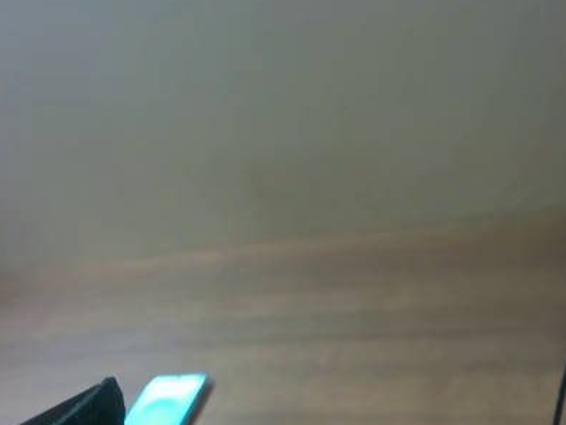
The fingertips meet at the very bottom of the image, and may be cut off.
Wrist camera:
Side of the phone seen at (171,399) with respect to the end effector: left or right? left
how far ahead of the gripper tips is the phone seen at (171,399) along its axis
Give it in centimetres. 27.4
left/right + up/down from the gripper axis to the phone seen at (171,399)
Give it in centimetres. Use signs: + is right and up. (-17.6, -26.0)
